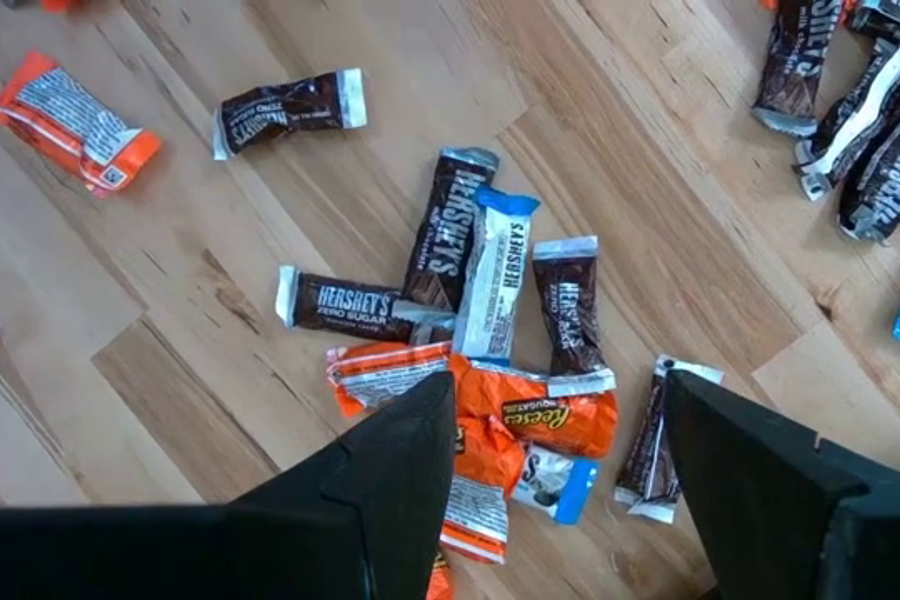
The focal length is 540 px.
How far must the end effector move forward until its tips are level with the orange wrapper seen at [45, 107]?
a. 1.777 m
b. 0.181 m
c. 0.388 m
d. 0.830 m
b
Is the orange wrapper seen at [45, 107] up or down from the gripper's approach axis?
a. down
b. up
b
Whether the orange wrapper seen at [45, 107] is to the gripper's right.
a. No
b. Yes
a
